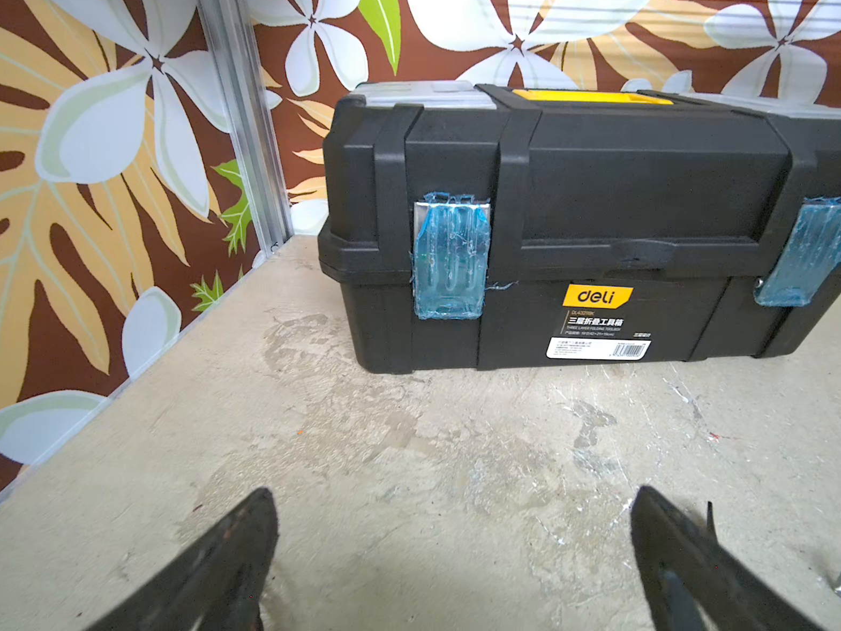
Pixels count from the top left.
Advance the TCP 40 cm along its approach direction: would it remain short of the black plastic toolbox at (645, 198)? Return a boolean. false
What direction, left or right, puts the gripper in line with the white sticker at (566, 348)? right
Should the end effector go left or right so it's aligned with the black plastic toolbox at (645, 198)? right
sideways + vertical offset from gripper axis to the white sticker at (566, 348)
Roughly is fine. right: 3 in; down: 3 in
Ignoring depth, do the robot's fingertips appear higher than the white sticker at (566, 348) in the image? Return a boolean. false
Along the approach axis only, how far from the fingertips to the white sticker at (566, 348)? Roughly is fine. ~7 in
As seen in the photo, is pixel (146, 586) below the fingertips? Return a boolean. true
